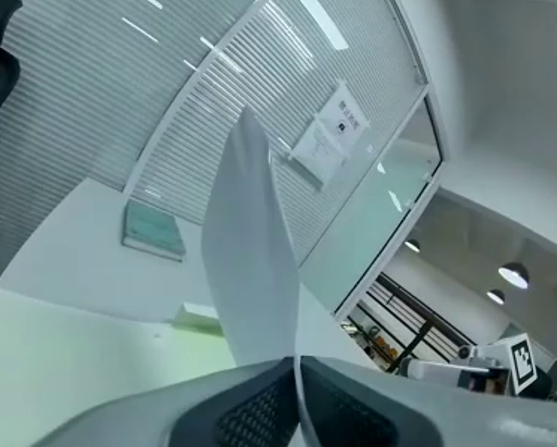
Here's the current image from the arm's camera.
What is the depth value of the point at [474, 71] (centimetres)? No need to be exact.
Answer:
Somewhere near 151 centimetres.
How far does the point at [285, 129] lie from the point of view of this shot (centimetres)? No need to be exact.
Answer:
102 centimetres or so.
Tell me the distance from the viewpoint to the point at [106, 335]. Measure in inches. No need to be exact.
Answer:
Its depth is about 11 inches.
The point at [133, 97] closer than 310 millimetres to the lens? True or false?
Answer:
false
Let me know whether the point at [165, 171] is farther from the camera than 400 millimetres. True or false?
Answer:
true
